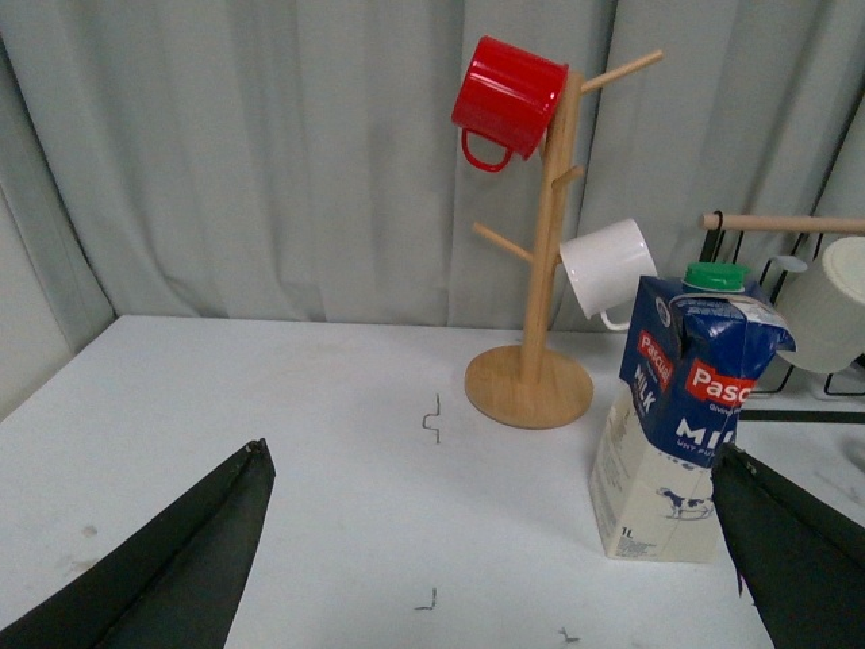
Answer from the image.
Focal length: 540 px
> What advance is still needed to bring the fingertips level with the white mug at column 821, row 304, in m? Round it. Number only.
0.30
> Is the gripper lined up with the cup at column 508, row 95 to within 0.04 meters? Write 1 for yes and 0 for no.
0
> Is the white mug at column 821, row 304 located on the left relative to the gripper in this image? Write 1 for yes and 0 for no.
0
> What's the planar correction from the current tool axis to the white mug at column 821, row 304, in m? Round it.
right: 0.30, then down: 0.13
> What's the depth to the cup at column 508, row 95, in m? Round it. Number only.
0.37
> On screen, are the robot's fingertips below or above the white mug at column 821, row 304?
below
